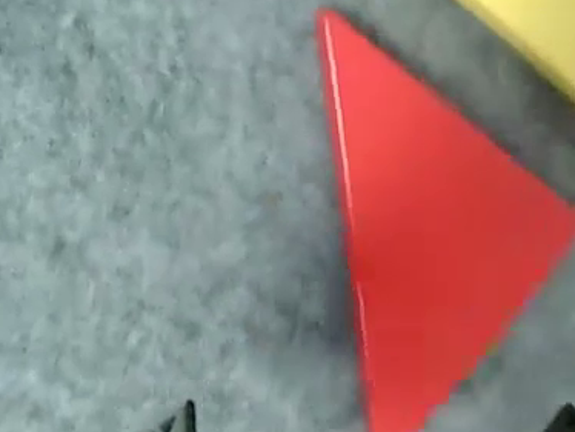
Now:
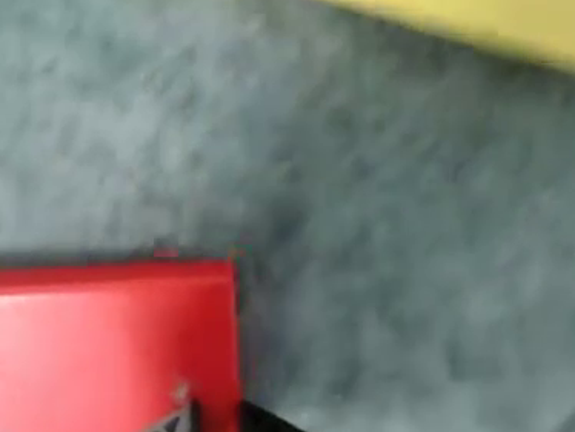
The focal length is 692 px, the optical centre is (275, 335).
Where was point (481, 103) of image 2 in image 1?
out of view
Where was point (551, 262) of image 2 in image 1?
out of view
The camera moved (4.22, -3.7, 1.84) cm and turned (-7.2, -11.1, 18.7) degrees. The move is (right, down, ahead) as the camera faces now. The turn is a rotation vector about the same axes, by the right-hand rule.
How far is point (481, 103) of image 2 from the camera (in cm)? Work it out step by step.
In image 1: out of view, so can't triangulate
Depth by eye ≈ 10.4 cm
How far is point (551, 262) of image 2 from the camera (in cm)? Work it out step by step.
In image 1: out of view, so can't triangulate
Depth by eye ≈ 11.6 cm
